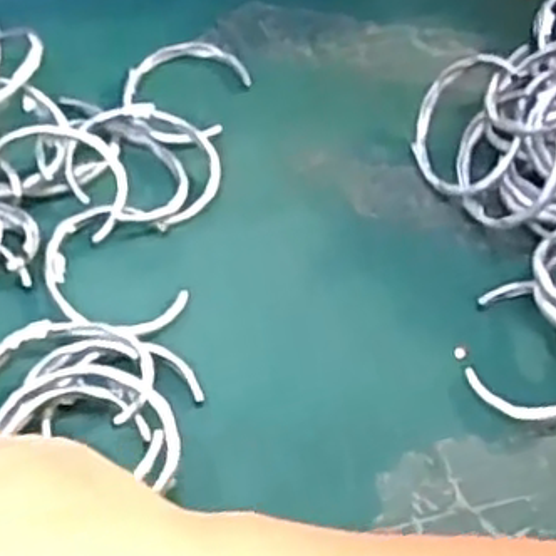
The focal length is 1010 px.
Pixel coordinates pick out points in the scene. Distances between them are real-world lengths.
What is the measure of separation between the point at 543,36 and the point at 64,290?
10.71 inches

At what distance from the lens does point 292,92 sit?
488 mm

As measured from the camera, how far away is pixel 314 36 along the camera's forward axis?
51.9cm

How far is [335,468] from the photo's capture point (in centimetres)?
37.2

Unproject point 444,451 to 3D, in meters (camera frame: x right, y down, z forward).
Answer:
(0.062, 0.064, 0.378)

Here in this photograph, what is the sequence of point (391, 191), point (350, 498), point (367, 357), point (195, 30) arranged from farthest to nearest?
point (195, 30) > point (391, 191) > point (367, 357) > point (350, 498)

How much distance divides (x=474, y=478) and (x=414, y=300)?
0.081 meters

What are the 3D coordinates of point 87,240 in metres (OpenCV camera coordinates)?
(-0.080, -0.016, 0.426)

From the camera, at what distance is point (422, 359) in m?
0.403

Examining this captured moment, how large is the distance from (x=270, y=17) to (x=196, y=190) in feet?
0.419

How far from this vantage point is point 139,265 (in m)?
0.422

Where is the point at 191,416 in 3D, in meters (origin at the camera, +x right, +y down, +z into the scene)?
(-0.032, 0.052, 0.382)

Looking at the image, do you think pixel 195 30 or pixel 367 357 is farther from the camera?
pixel 195 30

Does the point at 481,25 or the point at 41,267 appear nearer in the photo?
the point at 41,267

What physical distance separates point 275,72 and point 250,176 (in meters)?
0.070

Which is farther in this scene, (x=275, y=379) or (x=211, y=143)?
(x=211, y=143)

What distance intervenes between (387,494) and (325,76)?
22.3 centimetres

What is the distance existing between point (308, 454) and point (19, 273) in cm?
13.9

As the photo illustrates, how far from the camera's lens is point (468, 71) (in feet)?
1.577

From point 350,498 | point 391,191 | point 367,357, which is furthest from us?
point 391,191

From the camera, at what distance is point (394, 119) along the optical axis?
0.477 meters

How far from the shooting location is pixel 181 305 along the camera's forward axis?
0.413m

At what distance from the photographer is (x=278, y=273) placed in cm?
42.6
